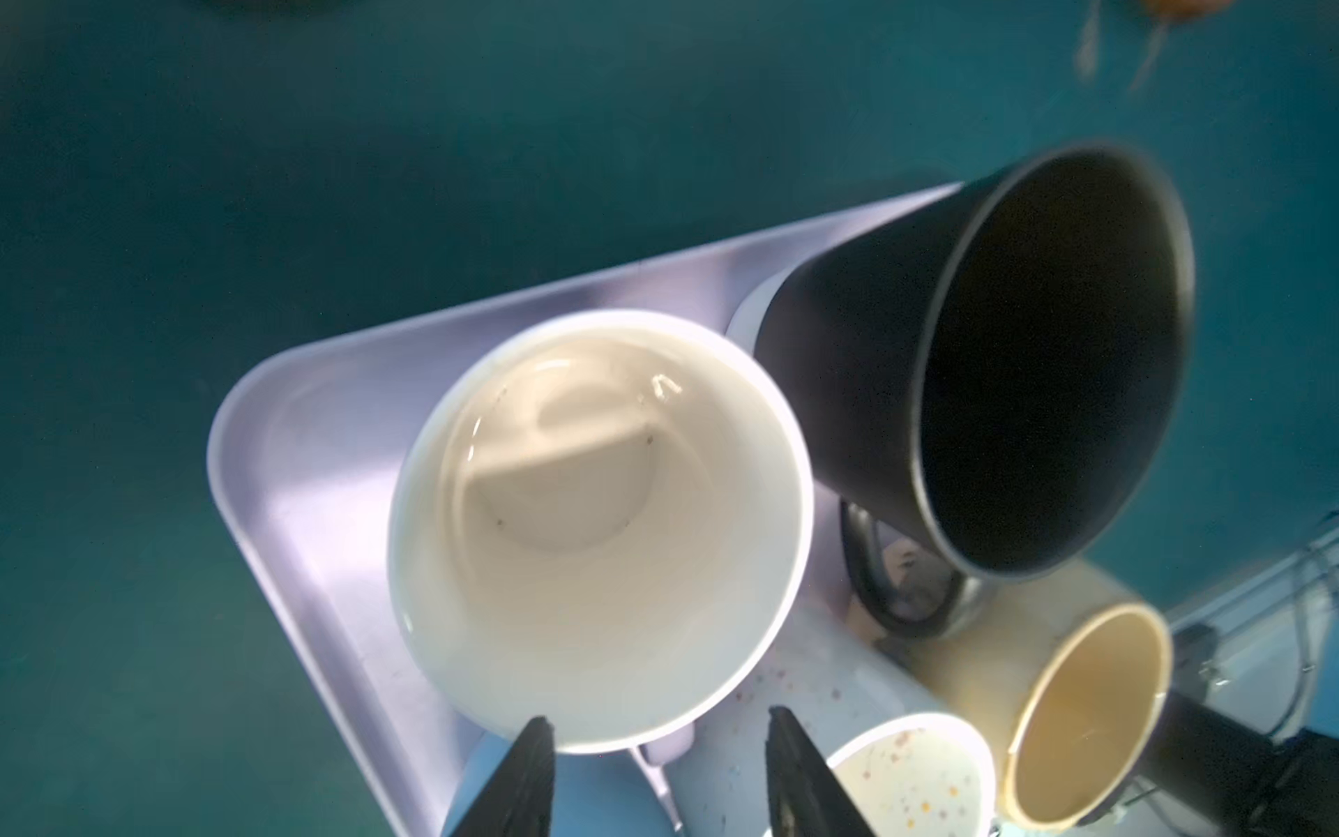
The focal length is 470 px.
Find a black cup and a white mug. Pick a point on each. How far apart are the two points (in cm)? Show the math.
Black cup: pixel (973, 347), depth: about 15.3 cm
White mug: pixel (602, 510), depth: about 16.8 cm
Difference in the image plane: about 13.4 cm
Depth difference = 16.8 - 15.3 = 1.5 cm
Distance = sqrt(difference in the image plane^2 + depth difference^2) = sqrt(13.4^2 + 1.5^2) = 13.5 cm
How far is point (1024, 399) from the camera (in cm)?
14.2
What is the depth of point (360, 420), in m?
0.147
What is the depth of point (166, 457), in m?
0.135
